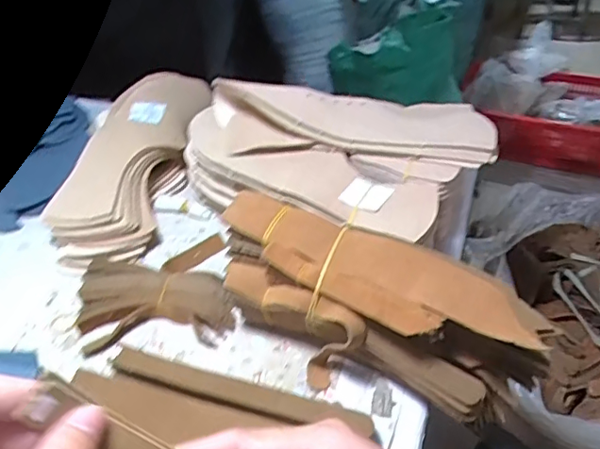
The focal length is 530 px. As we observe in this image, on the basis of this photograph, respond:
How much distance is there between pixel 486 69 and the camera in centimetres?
203.7

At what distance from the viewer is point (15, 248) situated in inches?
20.31

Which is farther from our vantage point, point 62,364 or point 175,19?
point 175,19

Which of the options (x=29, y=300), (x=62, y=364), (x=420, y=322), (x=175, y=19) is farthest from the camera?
(x=175, y=19)

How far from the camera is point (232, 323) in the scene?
0.429 metres

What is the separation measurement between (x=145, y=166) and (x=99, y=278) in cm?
12.3

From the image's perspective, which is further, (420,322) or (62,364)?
(62,364)

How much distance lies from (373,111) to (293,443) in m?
0.365

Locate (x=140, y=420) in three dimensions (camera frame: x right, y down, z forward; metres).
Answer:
(-0.109, 0.133, 0.364)

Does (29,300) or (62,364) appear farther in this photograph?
(29,300)

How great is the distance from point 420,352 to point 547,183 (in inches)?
66.82

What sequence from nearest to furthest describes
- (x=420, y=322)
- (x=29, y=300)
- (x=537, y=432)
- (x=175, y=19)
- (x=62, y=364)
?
(x=420, y=322)
(x=62, y=364)
(x=29, y=300)
(x=537, y=432)
(x=175, y=19)

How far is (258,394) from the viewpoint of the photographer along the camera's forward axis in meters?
0.361

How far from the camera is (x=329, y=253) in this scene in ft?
1.233

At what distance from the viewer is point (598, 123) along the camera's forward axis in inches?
72.11

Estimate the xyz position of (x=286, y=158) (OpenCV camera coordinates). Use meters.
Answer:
(-0.012, -0.057, 0.465)

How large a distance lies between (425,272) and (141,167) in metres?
0.297

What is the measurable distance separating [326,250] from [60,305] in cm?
24.2

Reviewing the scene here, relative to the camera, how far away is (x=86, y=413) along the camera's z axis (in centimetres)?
18.9

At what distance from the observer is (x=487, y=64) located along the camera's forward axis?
2.033 m

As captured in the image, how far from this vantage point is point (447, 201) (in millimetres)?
454

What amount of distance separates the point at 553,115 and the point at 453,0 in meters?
0.552

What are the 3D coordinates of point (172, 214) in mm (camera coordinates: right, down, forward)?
(-127, -10, 533)
